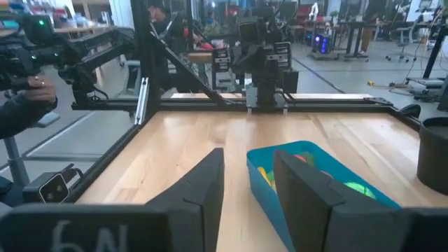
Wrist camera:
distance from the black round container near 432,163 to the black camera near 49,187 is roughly 24.1 inches
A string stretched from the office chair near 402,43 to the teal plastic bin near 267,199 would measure 247.6 inches.
